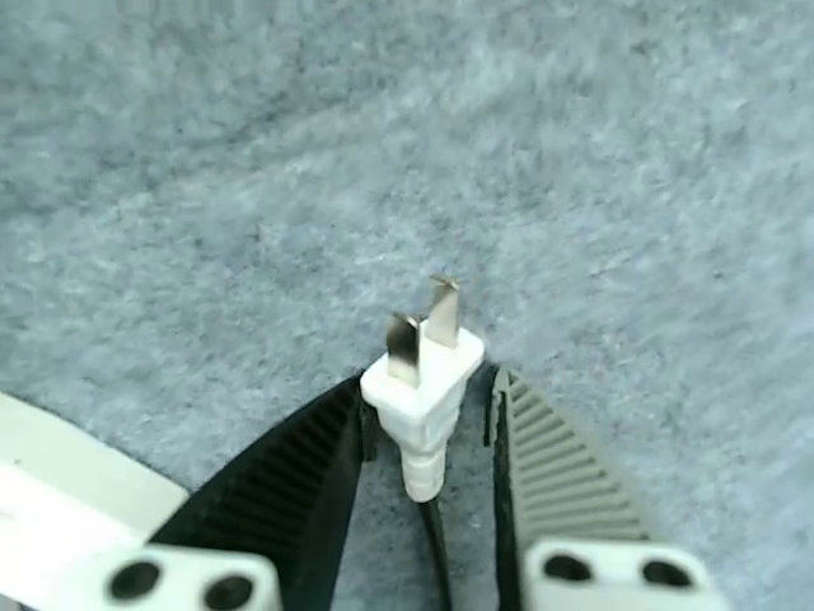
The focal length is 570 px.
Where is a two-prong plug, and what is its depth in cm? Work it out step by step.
Position in the image: (419, 395)
Endpoints: (366, 370), (462, 401)
Size in the image = √((462 - 366)² + (401 - 370)²) = 101 px
Physical size ≈ 2.0 cm
Distance from the camera = focal length × physical size / size in the image = 570 × 2.0 / 101 = 11.3 cm
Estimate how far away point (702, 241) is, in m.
0.11
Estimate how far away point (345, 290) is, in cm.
10.9
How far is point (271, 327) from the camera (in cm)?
11.1
